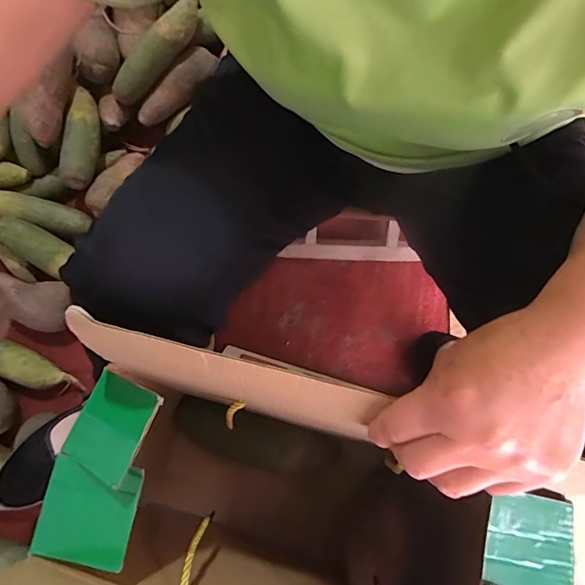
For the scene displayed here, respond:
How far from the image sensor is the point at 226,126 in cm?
36.1

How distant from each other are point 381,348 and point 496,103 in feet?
1.623

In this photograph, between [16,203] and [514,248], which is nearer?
[514,248]

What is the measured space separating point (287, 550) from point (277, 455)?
0.109 metres

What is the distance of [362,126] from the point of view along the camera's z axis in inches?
12.50

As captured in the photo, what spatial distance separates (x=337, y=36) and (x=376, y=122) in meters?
0.070

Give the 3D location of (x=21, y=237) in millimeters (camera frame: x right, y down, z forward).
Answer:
(-443, -90, 683)

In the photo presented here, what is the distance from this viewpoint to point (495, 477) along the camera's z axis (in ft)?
0.664

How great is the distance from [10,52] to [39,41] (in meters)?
0.028

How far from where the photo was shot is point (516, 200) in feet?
1.619

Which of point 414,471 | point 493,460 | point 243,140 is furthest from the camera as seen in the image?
point 243,140

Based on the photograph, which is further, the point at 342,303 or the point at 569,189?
the point at 342,303

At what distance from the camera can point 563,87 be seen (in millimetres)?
219

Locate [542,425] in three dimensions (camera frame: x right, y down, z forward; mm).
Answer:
(118, 63, 197)

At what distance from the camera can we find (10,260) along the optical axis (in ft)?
2.319

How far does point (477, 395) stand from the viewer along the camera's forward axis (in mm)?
194

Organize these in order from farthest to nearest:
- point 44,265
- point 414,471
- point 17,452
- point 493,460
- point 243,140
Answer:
point 44,265
point 17,452
point 243,140
point 414,471
point 493,460

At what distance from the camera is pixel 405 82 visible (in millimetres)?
262

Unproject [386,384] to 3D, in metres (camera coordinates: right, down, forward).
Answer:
(0.152, 0.149, 0.676)

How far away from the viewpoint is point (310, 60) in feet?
0.889

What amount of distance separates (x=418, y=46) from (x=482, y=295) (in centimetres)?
33.3

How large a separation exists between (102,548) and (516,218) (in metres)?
0.516

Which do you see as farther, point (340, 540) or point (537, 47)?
point (340, 540)
